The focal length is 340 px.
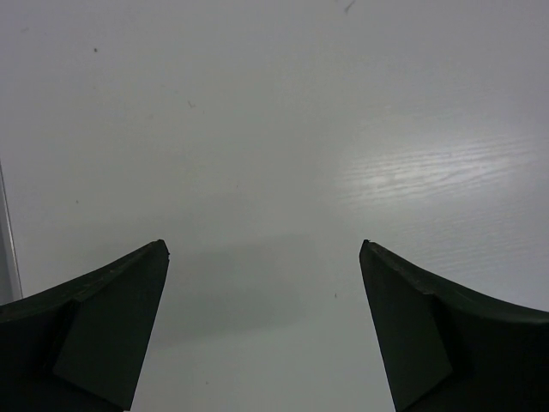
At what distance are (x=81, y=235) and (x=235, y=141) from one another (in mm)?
175

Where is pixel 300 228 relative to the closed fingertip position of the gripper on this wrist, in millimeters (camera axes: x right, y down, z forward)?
(28, 2, 157)

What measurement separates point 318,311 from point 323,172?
4.95 inches

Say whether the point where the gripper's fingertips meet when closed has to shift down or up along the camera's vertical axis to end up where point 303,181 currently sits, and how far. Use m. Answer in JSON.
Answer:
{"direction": "up", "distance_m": 0.041}

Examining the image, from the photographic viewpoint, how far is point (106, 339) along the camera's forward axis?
0.096 m

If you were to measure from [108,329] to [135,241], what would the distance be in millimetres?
239

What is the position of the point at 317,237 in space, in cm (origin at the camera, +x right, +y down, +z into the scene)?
(3.6, 2.8, 30.5)

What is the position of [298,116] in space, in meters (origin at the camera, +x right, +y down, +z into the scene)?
(0.018, -0.082, 0.305)

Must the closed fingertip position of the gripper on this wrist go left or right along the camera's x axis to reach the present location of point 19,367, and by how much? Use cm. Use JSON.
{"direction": "left", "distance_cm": 4.3}

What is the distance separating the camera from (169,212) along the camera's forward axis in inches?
12.45

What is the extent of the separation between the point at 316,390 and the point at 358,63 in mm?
300

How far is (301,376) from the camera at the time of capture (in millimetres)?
309

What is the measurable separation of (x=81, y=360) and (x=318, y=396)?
0.907 feet

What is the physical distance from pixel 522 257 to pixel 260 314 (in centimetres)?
23.8

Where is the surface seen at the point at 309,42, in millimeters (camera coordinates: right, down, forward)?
(29, -149, 304)

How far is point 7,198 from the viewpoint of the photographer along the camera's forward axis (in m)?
0.330

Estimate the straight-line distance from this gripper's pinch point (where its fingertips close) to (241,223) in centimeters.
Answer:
16.4

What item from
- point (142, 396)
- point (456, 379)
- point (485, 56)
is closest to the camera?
point (456, 379)

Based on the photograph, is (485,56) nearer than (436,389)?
No

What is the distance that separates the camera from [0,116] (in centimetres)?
32.8

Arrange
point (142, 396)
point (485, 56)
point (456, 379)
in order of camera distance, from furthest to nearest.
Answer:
point (142, 396) → point (485, 56) → point (456, 379)

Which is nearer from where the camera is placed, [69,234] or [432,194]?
[432,194]

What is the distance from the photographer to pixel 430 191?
0.297 meters

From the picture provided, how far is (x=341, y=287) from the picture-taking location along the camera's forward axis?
0.999 feet

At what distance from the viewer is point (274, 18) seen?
0.306 meters

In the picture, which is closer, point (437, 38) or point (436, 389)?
point (436, 389)

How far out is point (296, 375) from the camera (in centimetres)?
30.9
